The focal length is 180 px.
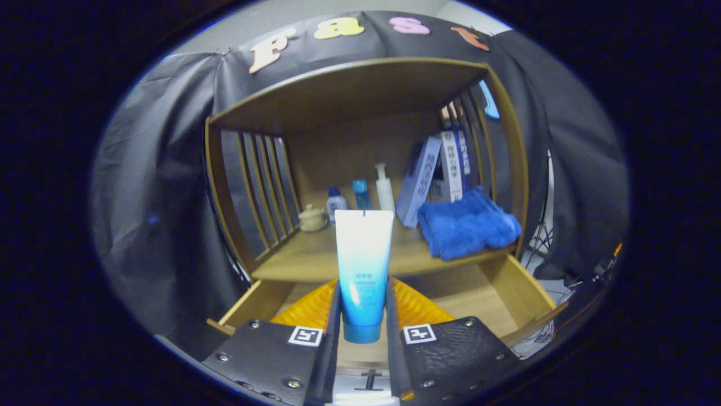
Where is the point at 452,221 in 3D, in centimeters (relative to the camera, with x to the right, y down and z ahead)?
(15.7, 2.3, 30.2)

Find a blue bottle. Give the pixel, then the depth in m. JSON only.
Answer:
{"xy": [360, 194], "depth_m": 0.534}

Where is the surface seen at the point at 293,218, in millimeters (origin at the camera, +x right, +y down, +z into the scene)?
(-235, 31, 586)

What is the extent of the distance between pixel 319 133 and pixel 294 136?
3.63 inches

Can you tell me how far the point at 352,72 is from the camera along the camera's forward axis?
222 mm

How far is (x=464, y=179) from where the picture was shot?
0.402 meters

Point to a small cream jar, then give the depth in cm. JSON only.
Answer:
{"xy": [312, 218], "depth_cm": 54.1}

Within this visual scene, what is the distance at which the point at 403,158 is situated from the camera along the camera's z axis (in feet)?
1.853

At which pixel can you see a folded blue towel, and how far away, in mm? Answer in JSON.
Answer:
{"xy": [468, 223], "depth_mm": 281}

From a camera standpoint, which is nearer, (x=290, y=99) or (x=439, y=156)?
(x=290, y=99)

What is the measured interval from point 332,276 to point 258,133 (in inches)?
18.15

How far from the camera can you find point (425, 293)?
13.84 inches

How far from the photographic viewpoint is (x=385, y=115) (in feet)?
1.682

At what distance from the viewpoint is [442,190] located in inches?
18.38

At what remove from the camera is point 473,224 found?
275 mm

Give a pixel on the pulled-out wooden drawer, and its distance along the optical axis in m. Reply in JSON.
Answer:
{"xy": [479, 293], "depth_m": 0.298}

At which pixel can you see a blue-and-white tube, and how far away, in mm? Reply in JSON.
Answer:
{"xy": [363, 265], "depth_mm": 119}

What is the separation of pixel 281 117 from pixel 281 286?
0.468 m

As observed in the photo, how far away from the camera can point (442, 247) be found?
273 mm

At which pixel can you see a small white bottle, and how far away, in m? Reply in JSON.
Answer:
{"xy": [336, 204], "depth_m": 0.532}

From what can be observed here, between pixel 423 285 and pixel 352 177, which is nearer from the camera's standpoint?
pixel 423 285

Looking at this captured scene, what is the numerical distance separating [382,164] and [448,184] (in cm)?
20.1

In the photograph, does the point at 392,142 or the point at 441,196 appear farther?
the point at 392,142
